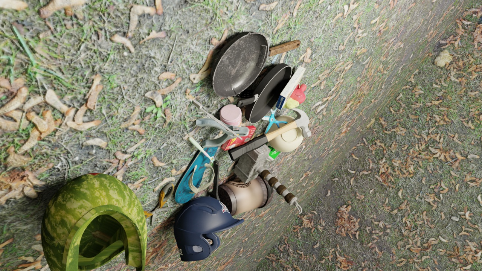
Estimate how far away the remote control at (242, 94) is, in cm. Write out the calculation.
Opposite edges: (233, 96), (253, 90)
Real size parallel to the image plane ~ 6.6 cm
Apparent size = sqrt((253 - 233)**2 + (96 - 90)**2) = 21 px
Focal length ~ 350 px
Distance from the camera = focal length * real size / apparent size = 350 * 6.6 / 21 = 110.0 cm
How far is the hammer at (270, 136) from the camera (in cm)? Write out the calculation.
Opposite edges: (228, 151), (308, 125)
Real size parallel to the image plane ~ 30.9 cm
Apparent size = sqrt((308 - 228)**2 + (151 - 125)**2) = 84 px
Distance from the camera = focal length * real size / apparent size = 350 * 30.9 / 84 = 128.8 cm
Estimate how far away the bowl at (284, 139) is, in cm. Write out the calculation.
Opposite edges: (285, 115), (285, 152)
Real size parallel to the image plane ~ 14.8 cm
Apparent size = 152 - 115 = 37 px
Distance from the camera = focal length * real size / apparent size = 350 * 14.8 / 37 = 140.0 cm
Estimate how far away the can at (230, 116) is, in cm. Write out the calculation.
Opposite edges: (230, 104), (230, 125)
Real size parallel to the image plane ~ 6.8 cm
Apparent size = 125 - 104 = 21 px
Distance from the camera = focal length * real size / apparent size = 350 * 6.8 / 21 = 113.3 cm
